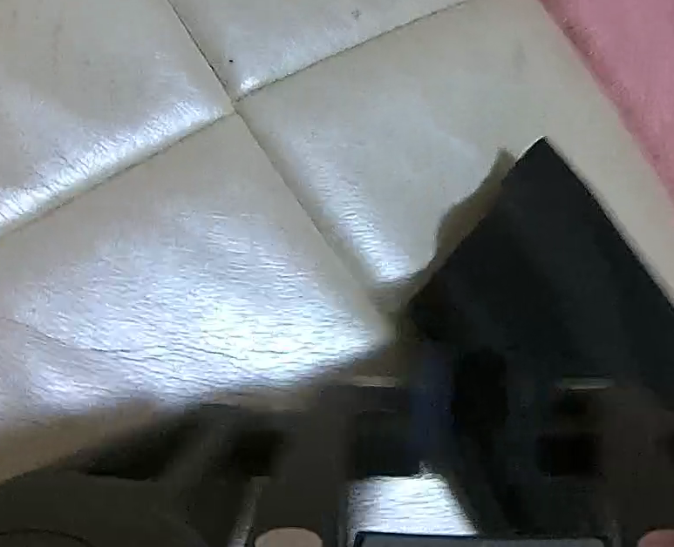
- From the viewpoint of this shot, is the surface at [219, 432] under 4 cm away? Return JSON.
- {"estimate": false}
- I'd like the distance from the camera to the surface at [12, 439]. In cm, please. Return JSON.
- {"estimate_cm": 12.1}
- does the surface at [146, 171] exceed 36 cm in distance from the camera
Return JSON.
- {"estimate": false}
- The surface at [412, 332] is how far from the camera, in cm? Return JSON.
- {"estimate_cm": 17.2}
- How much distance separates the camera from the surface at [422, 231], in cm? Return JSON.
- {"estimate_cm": 18.2}
